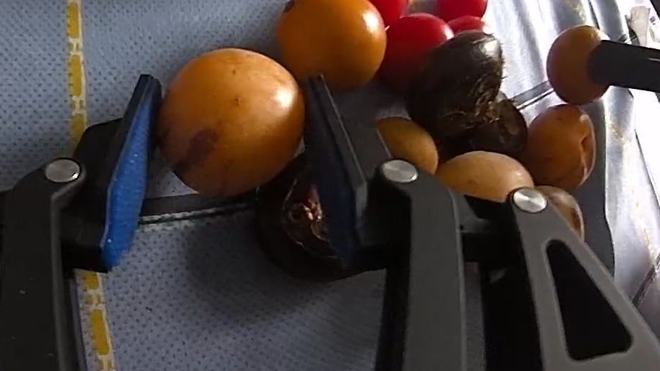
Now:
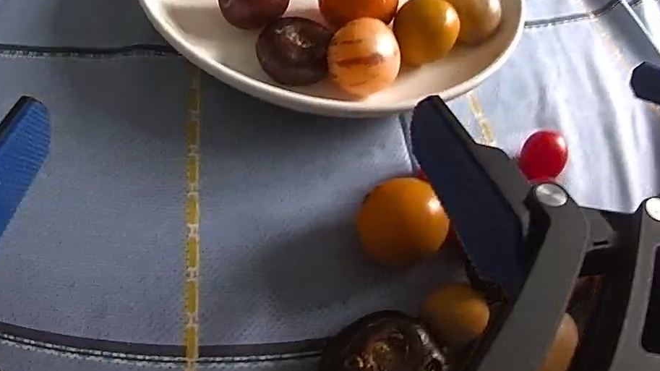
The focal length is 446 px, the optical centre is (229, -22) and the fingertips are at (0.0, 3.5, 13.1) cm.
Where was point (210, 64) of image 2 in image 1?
out of view
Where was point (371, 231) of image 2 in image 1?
[296, 46]
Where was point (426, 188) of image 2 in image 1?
out of view
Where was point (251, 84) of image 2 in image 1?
out of view
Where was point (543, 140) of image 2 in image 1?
out of view
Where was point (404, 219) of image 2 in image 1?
[338, 30]
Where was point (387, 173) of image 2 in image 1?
out of view
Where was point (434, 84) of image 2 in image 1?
out of view
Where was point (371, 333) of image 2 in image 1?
[312, 182]
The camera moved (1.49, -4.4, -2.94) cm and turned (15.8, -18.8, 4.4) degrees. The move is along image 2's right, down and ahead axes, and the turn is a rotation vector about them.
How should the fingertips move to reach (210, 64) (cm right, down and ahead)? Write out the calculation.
Same point in image 1: out of view, so can't triangulate
Estimated depth ≈ 19.5 cm
Right of the camera = (x − centre x) × depth ÷ focal length = (210 − 229) × 19.5 ÷ 446 = -0.8 cm
Down from the camera = (y − centre y) × depth ÷ focal length = (64 − (-22)) × 19.5 ÷ 446 = 3.8 cm
Offset = (right, down, depth) − fingertips = (-0.8, 3.8, 19.5) − (0.0, 3.5, 13.1) = (-0.8, 0.3, 6.4) cm
Between the fingers? no
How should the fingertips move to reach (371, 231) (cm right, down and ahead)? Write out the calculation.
Same point in image 1: (296, 46)
Lens distortion: too large to triangulate
Estimated depth ≈ 14.5 cm
Right of the camera ≈ 5.4 cm
Down from the camera ≈ 9.7 cm
Offset = (right, down, depth) − fingertips = (5.4, 9.7, 14.5) − (0.0, 3.5, 13.1) = (5.4, 6.2, 1.4) cm
Between the fingers? no
